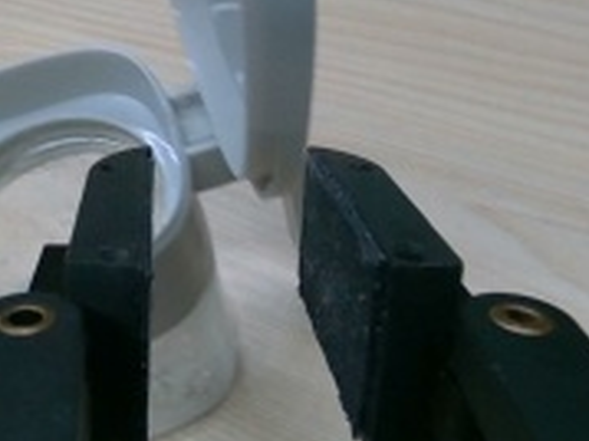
Query: The spot at (554, 143) vs the spot at (143, 166): is the first one farther from the camera? True or false?
Result: True.
Query: The spot at (554, 136) vs the spot at (18, 93): is the first one farther from the camera? True or false?
Result: True.
Query: The spot at (511, 146) vs the spot at (136, 120): is the first one farther from the camera? True or false?
Result: True.
Query: Depth of the spot at (320, 70) from the viewer?
Result: Somewhere near 32 centimeters.
Query: If you stretched a string from the spot at (320, 70) straight to the spot at (143, 166), how long would it be?
Result: I'd say 23 centimeters.
